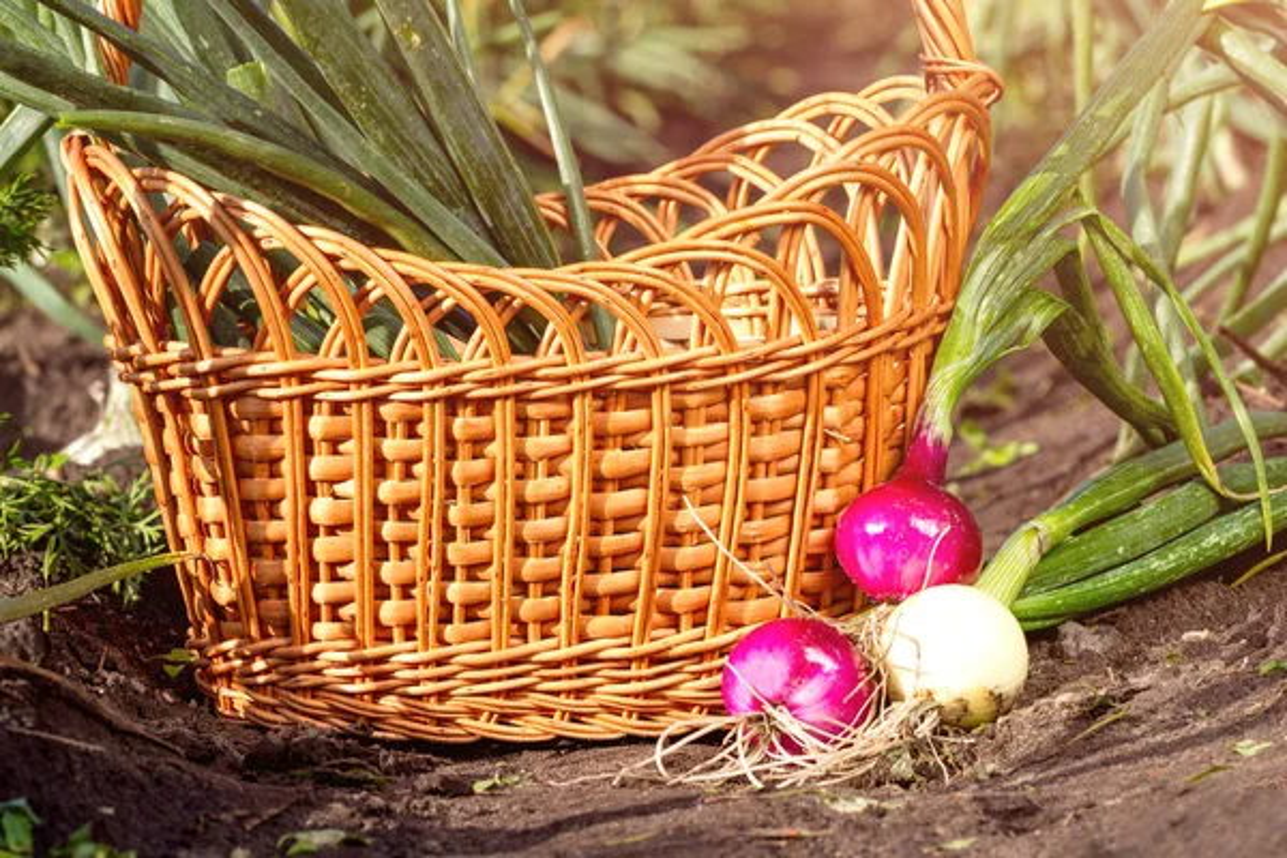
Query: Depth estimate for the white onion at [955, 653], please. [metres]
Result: roughly 1.077 meters
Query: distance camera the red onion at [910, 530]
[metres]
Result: roughly 1.089 meters
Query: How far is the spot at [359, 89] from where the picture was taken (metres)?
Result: roughly 1.090 meters
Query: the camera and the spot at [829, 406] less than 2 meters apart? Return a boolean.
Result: true
